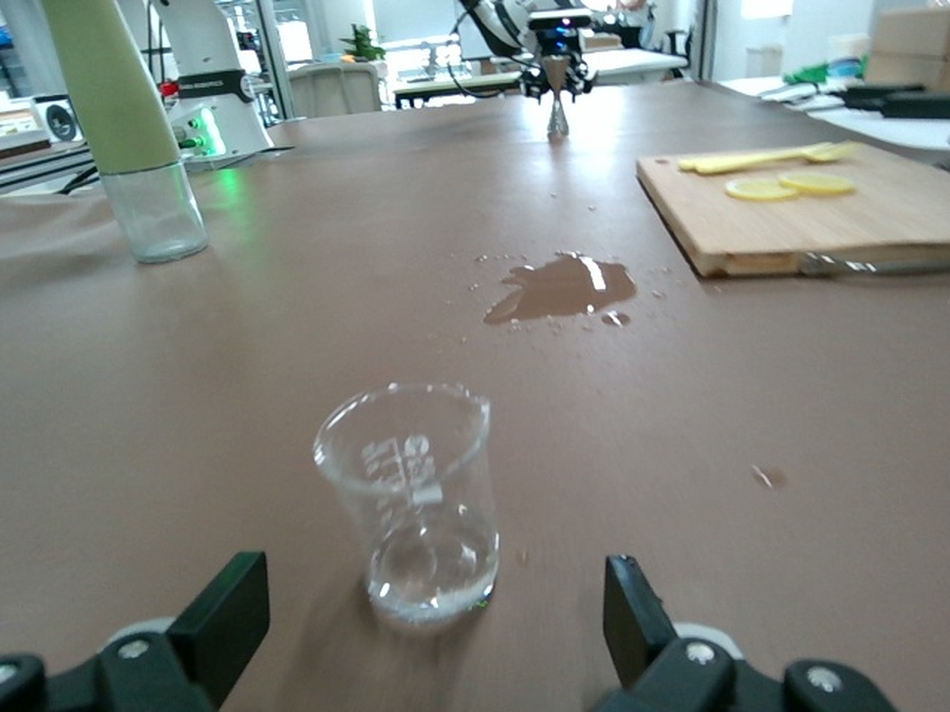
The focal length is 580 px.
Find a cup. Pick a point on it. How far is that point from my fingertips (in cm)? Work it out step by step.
Where the fingertips would meet: at (441, 567), depth ≈ 16.4 cm
Cup: at (411, 503), depth ≈ 22.1 cm
Forward = object depth − fingertip depth = 22.1 − 16.4 = 5.7 cm
Right of the fingertips ≈ -1.5 cm
Down from the fingertips ≈ -0.4 cm
Straight-line distance = √(forward² + right² + down²) = √(5.7² + (-1.5)² + (-0.4)²) = 5.9 cm
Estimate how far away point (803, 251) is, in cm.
36.4
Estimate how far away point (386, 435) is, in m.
0.265
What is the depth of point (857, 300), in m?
0.335
